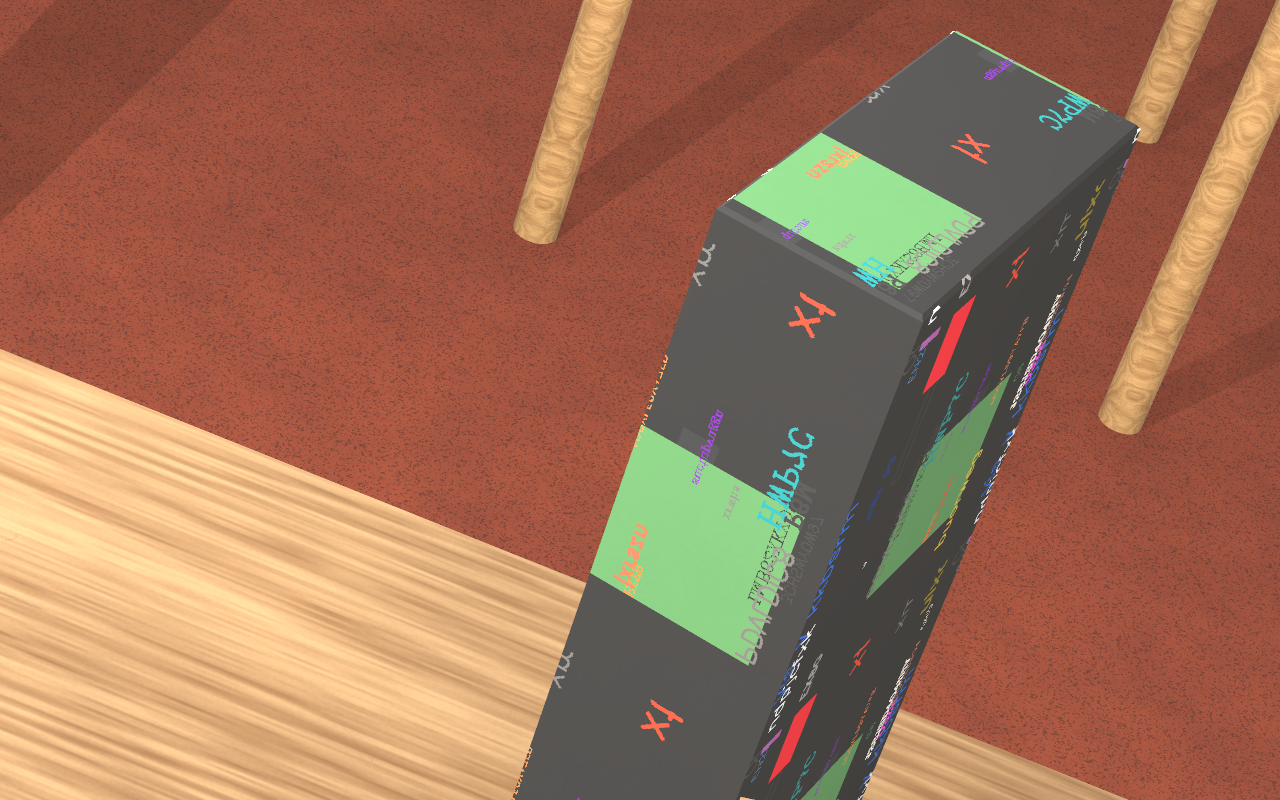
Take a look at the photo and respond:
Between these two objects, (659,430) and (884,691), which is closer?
(659,430)

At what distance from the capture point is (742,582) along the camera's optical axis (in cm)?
62.0

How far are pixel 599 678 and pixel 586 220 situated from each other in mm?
1678

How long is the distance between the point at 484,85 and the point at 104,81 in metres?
0.261

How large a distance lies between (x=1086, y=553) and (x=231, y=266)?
526 mm

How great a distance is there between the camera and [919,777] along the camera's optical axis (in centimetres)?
77.4

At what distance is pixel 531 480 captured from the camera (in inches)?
81.62

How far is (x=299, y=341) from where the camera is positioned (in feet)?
6.954

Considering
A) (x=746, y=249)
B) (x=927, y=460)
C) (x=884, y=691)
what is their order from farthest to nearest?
1. (x=884, y=691)
2. (x=927, y=460)
3. (x=746, y=249)

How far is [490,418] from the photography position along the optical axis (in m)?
2.111

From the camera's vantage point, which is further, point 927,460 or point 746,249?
point 927,460

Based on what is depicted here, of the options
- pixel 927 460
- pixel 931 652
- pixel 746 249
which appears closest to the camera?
pixel 746 249

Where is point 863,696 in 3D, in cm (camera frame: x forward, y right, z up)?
(69.2, 4.2, -5.5)

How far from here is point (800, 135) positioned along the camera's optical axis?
2475 mm

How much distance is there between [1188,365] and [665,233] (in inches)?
13.70

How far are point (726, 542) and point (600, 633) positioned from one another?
0.111 feet

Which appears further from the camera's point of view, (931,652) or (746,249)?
(931,652)

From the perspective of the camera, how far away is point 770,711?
627 millimetres

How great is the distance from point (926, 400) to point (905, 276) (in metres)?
0.030

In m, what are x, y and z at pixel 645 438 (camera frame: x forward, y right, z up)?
(0.618, 0.001, -0.006)

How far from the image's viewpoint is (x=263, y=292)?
2150mm

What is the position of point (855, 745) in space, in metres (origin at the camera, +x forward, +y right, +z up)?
(0.710, 0.041, -0.066)

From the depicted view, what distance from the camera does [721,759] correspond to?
2.089 ft
